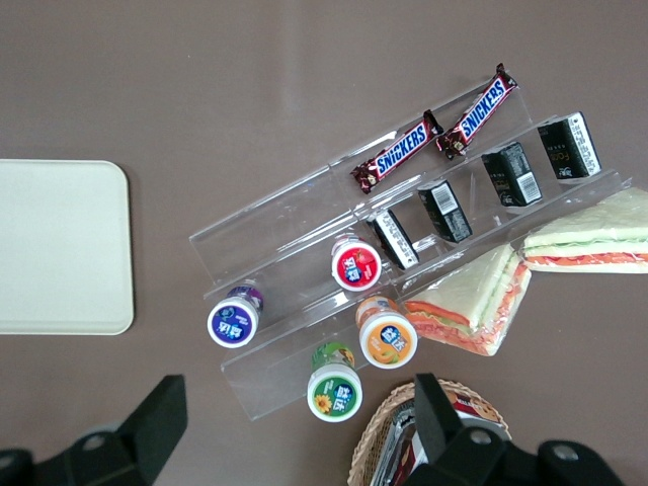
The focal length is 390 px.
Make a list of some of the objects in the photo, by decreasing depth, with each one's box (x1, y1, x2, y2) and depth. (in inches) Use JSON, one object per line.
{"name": "clear plastic tray", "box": [190, 89, 623, 420], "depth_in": 23.5}
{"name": "wicker basket", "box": [347, 379, 508, 486], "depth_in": 23.4}
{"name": "chocolate candy bar", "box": [351, 110, 443, 193], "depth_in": 21.5}
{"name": "chocolate candy bar", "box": [436, 64, 518, 160], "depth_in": 21.3}
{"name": "chocolate candy bar", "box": [538, 112, 601, 179], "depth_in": 18.3}
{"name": "chocolate candy bar", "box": [368, 210, 419, 270], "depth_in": 18.0}
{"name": "chocolate candy bar", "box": [417, 181, 472, 243], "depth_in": 17.9}
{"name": "chocolate candy bar", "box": [482, 142, 542, 207], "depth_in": 17.7}
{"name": "white plastic jar", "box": [207, 286, 263, 348], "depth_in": 17.2}
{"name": "white plastic jar", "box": [331, 235, 382, 292], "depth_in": 17.0}
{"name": "white plastic jar", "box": [307, 341, 362, 422], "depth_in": 15.1}
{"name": "wrapped sandwich", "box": [522, 187, 648, 273], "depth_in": 15.0}
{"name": "white plastic jar", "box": [355, 296, 418, 370], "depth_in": 14.9}
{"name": "wrapped sandwich", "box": [404, 244, 531, 355], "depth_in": 14.2}

